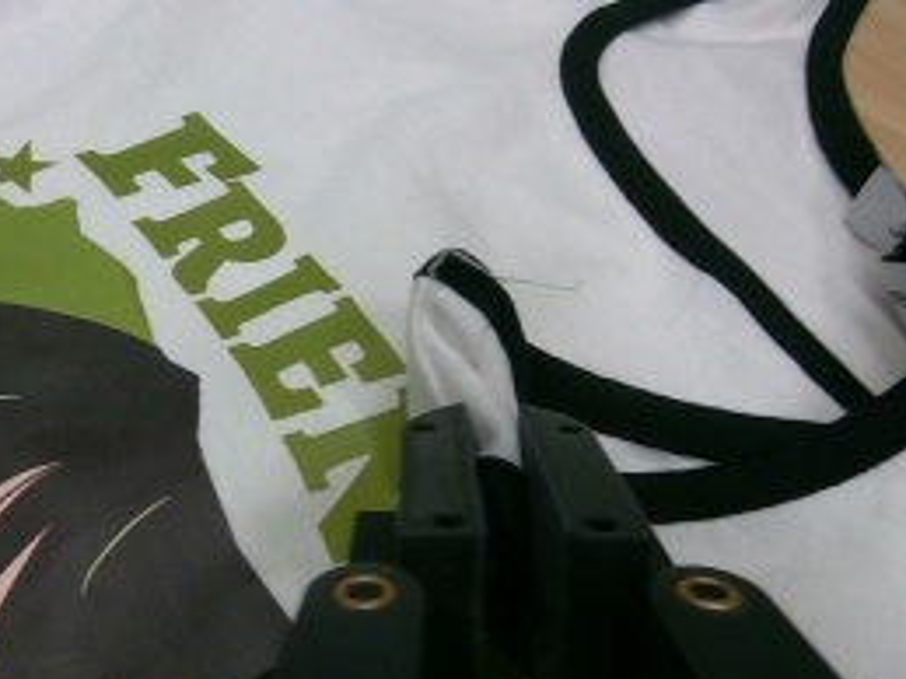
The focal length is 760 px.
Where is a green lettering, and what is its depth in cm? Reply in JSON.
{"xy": [302, 348], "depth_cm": 13.3}
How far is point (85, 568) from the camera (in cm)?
10.9
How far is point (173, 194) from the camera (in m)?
0.15
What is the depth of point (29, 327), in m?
0.13
